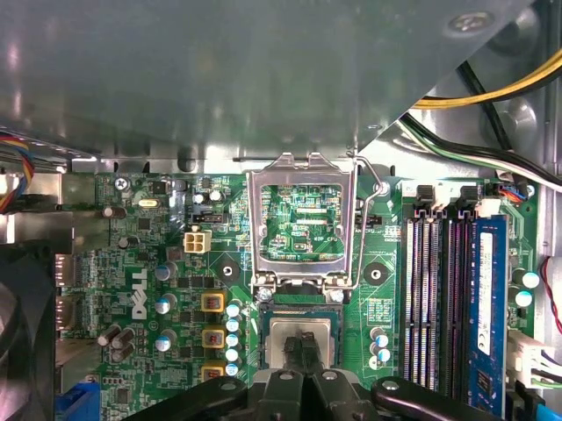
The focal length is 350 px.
A string stretched from the cpu near [279, 337] to the point at [317, 245] would measure 5 centimetres.
The straight-line distance between the point at [323, 346] and the point at [534, 50] is 19 centimetres.
The camera sees the cpu near [279, 337] at a depth of 17 centimetres.
The camera sees the point at [520, 264] at a depth of 17 centimetres.
The distance from the point at [12, 268] to the point at [520, 264] is 22 centimetres.
In camera coordinates, the point at [270, 310] has a depth of 17 centimetres.
